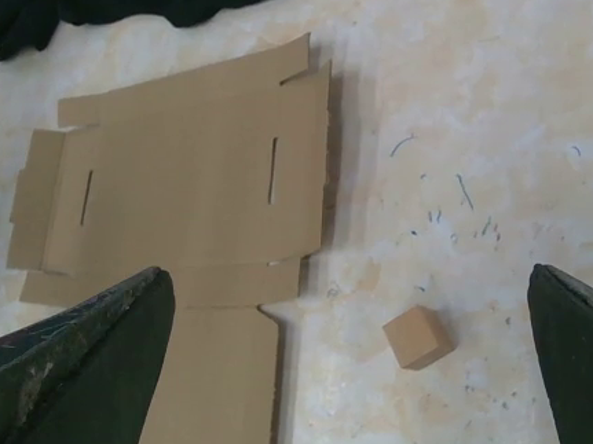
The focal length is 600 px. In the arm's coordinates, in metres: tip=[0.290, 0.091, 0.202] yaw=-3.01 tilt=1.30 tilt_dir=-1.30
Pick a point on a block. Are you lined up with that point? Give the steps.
Block: at (420, 342)
Where the gripper would land if lowered vertically: (526, 360)
Gap right in the image ≈ -0.048 m
Gap up in the image ≈ 0.009 m
Image right, in the arm's axes = (cos(yaw), sin(yaw)) = (cos(-3.01), sin(-3.01)) = (-0.991, -0.131)
Image up, in the arm's axes = (-sin(yaw), cos(yaw)) = (0.131, -0.991)
Move = gap right × image right + gap up × image up = -0.048 × (-0.991, -0.131) + 0.009 × (0.131, -0.991) = (0.049, -0.003) m
New position = tip + move = (0.290, 0.091) + (0.049, -0.003) = (0.339, 0.088) m
Distance to move = √(0.049² + (-0.003)²) = 0.049 m
Lined up (within 0.02 m)? 0.049 ≥ 0.02, so no
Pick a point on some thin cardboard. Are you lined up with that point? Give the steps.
Thin cardboard: at (178, 184)
Where the gripper would land if lowered vertically: (526, 360)
Gap right in the image ≈ -0.251 m
Gap up in the image ≈ 0.146 m
Image right, in the arm's axes = (cos(yaw), sin(yaw)) = (cos(-3.01), sin(-3.01)) = (-0.991, -0.131)
Image up, in the arm's axes = (-sin(yaw), cos(yaw)) = (0.131, -0.991)
Move = gap right × image right + gap up × image up = -0.251 × (-0.991, -0.131) + 0.146 × (0.131, -0.991) = (0.268, -0.112) m
New position = tip + move = (0.290, 0.091) + (0.268, -0.112) = (0.558, -0.021) m
Distance to move = √(0.268² + (-0.112)²) = 0.290 m
Lined up (within 0.02 m)? 0.290 ≥ 0.02, so no
